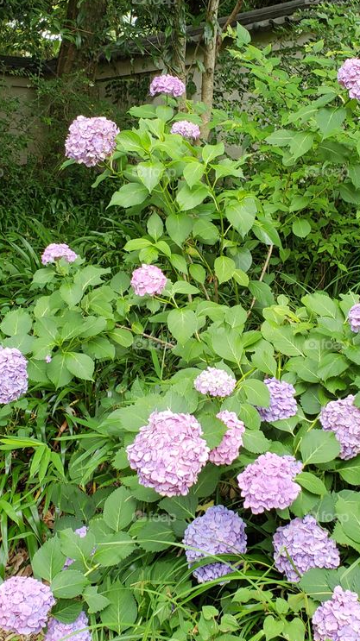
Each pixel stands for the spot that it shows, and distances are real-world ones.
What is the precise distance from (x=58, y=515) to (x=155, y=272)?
825 mm

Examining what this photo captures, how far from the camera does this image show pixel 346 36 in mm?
3373

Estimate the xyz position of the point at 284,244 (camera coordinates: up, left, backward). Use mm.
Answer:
(367, -503, -2937)

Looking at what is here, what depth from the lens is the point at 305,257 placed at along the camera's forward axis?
291 cm

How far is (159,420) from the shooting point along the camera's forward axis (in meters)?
1.43

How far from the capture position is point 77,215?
14.1 ft

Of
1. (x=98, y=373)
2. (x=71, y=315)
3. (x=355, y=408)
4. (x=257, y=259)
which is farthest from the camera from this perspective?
(x=257, y=259)

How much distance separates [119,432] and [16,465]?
45 centimetres

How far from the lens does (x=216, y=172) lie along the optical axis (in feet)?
6.55

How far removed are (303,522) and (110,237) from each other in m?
2.12

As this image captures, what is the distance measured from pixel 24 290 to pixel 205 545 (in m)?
1.93

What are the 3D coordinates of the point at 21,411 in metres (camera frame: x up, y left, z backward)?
(-0.34, 0.59, -2.33)

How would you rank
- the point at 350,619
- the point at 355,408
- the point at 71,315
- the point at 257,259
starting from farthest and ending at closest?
1. the point at 257,259
2. the point at 71,315
3. the point at 355,408
4. the point at 350,619

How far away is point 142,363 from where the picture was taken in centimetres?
248

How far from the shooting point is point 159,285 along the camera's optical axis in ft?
6.05

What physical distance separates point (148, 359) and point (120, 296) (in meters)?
0.50

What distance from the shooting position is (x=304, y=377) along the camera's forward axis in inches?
70.2

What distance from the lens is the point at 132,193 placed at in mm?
1944

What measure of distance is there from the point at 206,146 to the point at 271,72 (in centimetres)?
92

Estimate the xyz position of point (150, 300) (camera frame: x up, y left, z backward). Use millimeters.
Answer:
(63, 89, -1908)

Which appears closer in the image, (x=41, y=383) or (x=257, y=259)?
(x=41, y=383)

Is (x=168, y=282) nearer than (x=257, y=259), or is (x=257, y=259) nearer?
(x=168, y=282)

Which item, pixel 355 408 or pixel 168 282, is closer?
pixel 355 408
